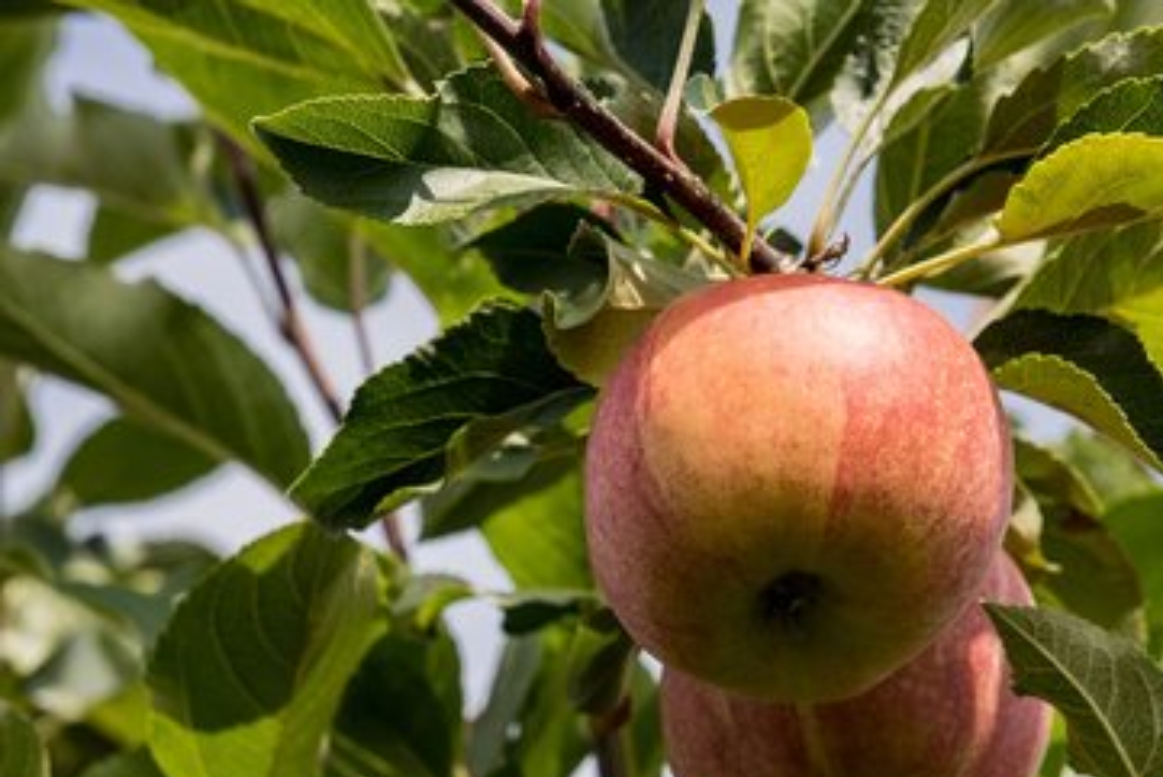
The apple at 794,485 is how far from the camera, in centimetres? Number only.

62.6

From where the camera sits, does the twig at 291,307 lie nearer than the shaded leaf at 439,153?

nope

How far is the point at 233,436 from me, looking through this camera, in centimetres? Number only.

97.5

